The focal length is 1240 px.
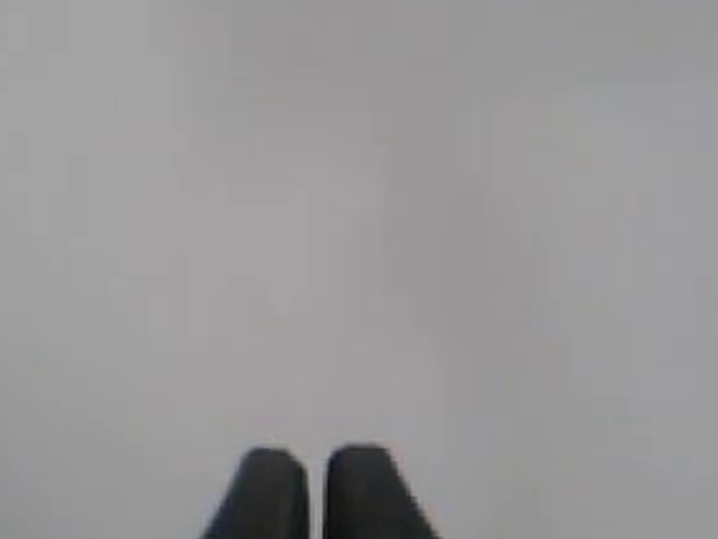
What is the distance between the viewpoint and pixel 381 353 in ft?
2.378

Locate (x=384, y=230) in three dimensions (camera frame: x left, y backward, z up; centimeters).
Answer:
(-1.4, -71.2, 2.3)

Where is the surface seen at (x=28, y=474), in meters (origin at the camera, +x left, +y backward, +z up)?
(0.200, -0.756, -0.124)

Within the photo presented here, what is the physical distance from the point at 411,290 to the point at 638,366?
0.136 m

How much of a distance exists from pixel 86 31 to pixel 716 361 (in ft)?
1.337

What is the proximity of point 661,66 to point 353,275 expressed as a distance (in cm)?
20.9

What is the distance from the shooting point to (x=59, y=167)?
719 mm

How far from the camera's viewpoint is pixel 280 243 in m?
0.715

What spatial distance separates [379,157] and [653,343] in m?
0.189

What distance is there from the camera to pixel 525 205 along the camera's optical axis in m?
0.706

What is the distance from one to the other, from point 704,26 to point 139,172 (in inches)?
12.98

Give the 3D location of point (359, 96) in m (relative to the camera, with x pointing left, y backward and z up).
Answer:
(0.000, -0.706, 0.099)

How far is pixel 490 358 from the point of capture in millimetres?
723

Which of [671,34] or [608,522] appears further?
[608,522]

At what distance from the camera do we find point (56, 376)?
0.740m

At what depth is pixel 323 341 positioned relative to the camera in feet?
2.376

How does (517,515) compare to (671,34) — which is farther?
(517,515)

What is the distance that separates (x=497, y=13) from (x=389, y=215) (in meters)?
0.129

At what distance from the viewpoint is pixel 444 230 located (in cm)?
71.0

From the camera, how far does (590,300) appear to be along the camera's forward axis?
0.713 meters
